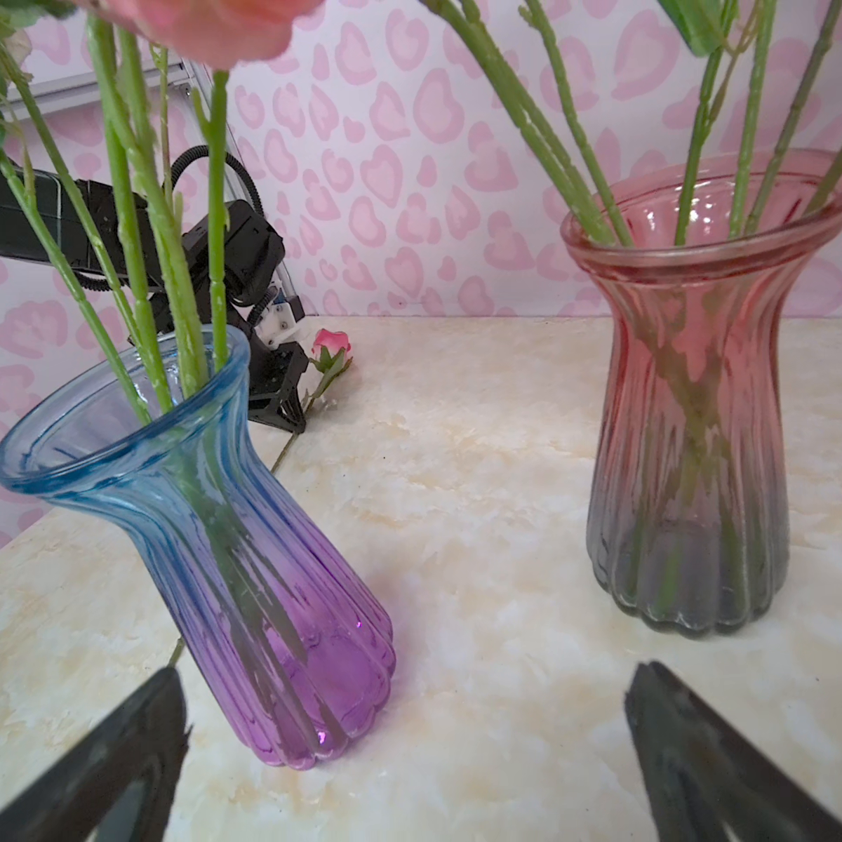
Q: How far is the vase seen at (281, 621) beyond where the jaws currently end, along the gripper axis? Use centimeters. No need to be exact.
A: Around 10 cm forward.
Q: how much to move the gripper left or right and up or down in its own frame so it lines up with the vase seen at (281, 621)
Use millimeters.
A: Go 60 mm to the left and 90 mm down.
